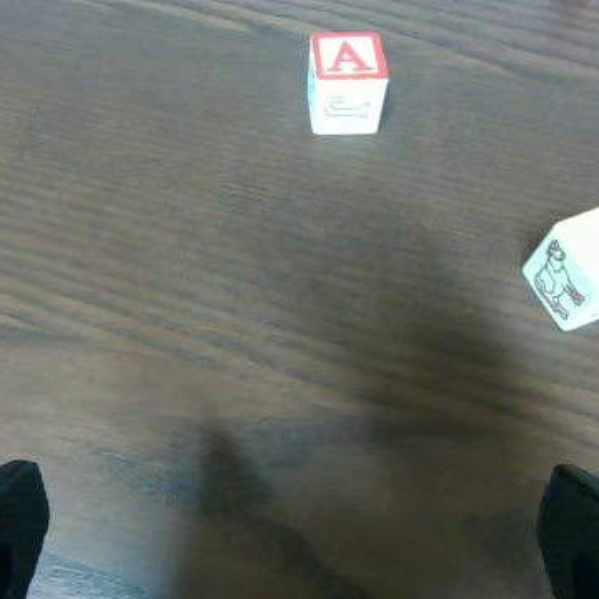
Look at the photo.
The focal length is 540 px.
Do we move right or left to line up with the block at 596,263?

right

What is the projected distance from the fingertips to the block at 596,263 along the approach direction?

3.7 in

Up or down, and how much, to bring the fingers in line with the block at 596,263 in the wrist camera picture?

up by 0.2 in

